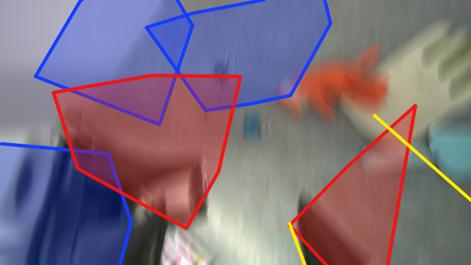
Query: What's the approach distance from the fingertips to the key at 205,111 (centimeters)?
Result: 34.2 cm
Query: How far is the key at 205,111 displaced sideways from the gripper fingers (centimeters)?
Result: left by 6.2 cm
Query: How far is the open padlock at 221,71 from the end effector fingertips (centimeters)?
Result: 40.2 cm
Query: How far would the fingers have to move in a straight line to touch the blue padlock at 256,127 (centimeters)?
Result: 30.3 cm
